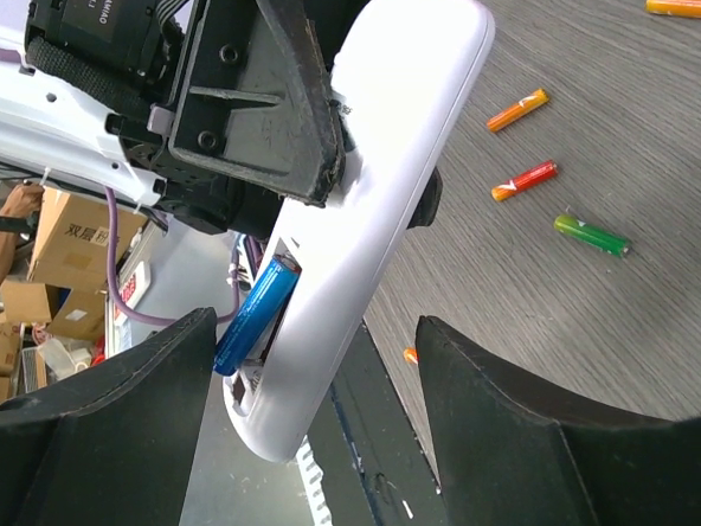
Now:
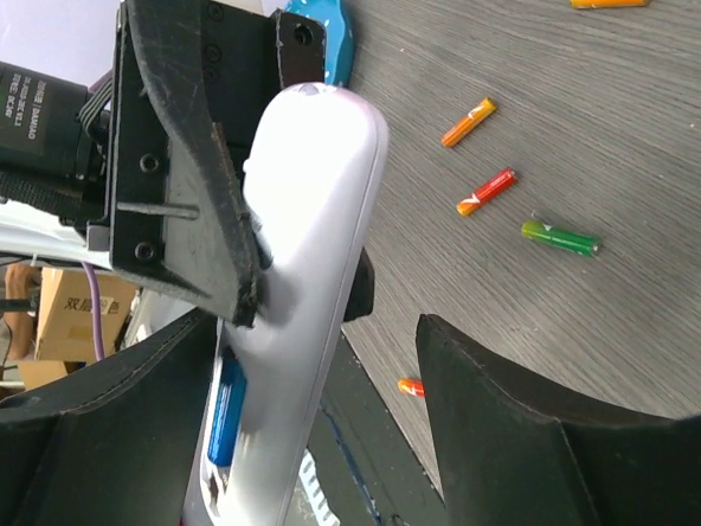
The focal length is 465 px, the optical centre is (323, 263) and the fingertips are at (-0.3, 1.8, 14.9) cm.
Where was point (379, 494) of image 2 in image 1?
[366, 453]
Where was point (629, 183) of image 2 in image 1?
[670, 192]
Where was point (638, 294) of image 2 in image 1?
[659, 300]
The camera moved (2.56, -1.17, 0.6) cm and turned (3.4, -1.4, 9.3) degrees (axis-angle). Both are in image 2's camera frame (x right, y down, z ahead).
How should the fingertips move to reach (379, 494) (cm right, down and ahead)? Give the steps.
Match in image 1: (366, 453)
Lens distortion: small
Without the rotation = (366, 453) rotated by (-3.4, 1.4, -9.3) degrees = (412, 476)
Disparity in x = 412 − 379 = 33 px
Pixels from centre = 412 − 323 = 89 px
Depth = (focal length × move right − pixels from centre × move ahead) ÷ disparity = (465 × 2.56 − 89 × 0.6) ÷ 33 = (1190.4 − 53.4) ÷ 33 = 1137 ÷ 33 = 34.5 cm
Right of the camera ≈ 4.2 cm
Down from the camera ≈ 17.3 cm
Offset = (right, down, depth) − fingertips = (4.2, 17.3, 34.5) − (-0.3, 1.8, 14.9) = (4.5, 15.5, 19.6) cm
Would the fingertips close on that exact spot? no
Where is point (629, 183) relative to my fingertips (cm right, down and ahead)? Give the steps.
Match in image 1: (670, 192)
Lens distortion: small
Without the rotation = (670, 192) rotated by (-3.4, 1.4, -9.3) degrees = (670, 163)
Disparity in x = 670 − 629 = 41 px
Pixels from centre = 670 − 323 = 347 px
Depth = (focal length × move right − pixels from centre × move ahead) ÷ disparity = (465 × 2.56 − 347 × 0.6) ÷ 41 = (1190.4 − 208.2) ÷ 41 = 982.2 ÷ 41 = 24.0 cm
Right of the camera ≈ 16.0 cm
Down from the camera ≈ -4.2 cm
Offset = (right, down, depth) − fingertips = (16.0, -4.2, 24.0) − (-0.3, 1.8, 14.9) = (16.3, -6.0, 9.1) cm
Would the fingertips close on that exact spot? no
